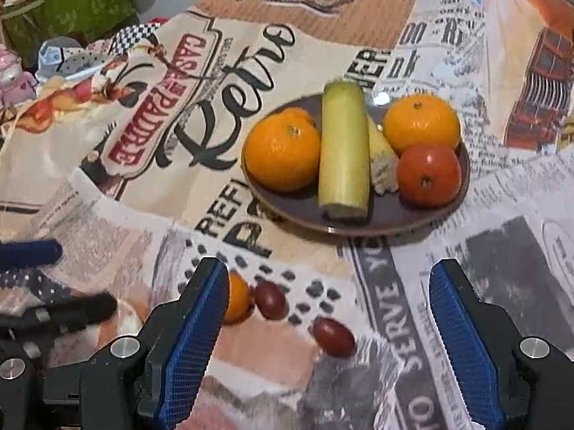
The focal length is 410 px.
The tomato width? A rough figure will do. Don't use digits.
five centimetres

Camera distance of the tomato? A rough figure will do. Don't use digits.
twenty-eight centimetres

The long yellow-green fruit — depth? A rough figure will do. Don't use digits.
thirty centimetres

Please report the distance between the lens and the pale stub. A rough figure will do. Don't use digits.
thirty-one centimetres

